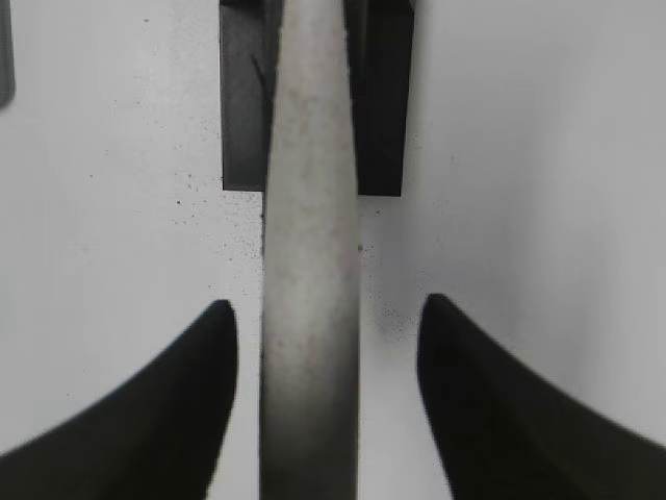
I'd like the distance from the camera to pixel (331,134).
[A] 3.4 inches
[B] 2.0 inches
A
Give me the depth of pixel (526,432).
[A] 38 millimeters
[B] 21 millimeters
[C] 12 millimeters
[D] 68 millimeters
D
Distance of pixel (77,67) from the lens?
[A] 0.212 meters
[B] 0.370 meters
A
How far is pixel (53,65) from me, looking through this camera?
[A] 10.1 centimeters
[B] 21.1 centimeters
B
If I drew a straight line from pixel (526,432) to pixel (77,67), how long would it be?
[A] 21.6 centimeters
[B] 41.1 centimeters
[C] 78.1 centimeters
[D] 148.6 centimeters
A
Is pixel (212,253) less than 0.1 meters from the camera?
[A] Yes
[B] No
B
